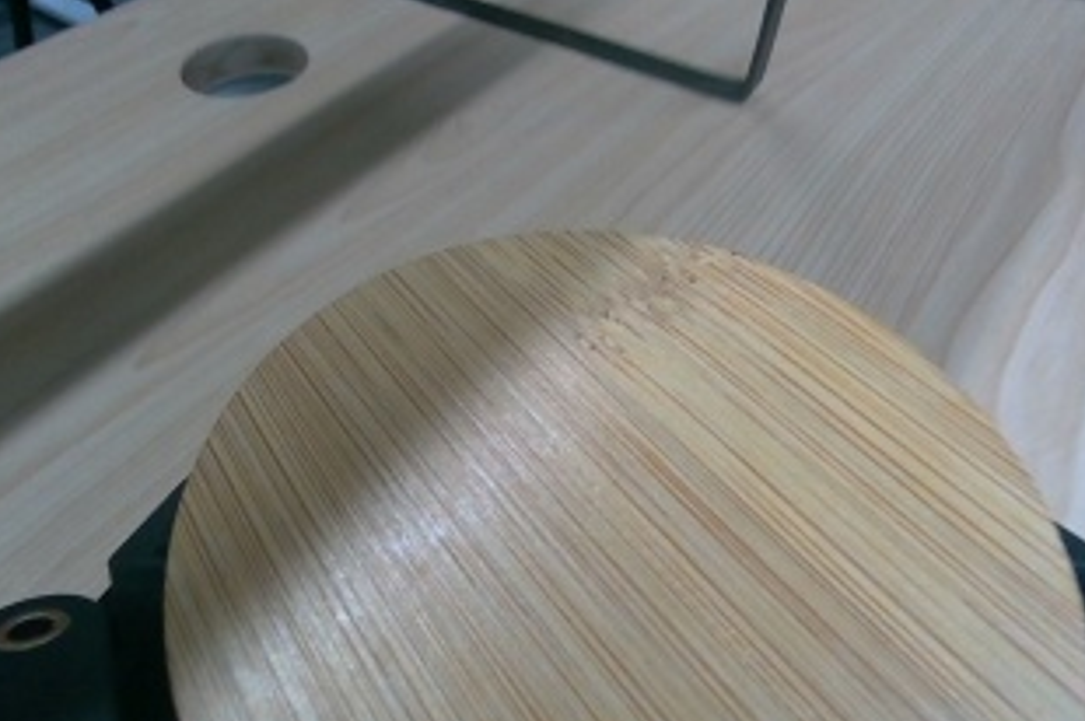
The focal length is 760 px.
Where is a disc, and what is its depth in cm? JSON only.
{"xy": [635, 551], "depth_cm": 6.8}
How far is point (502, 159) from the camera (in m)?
0.28
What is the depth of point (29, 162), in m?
0.29
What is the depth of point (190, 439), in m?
0.20
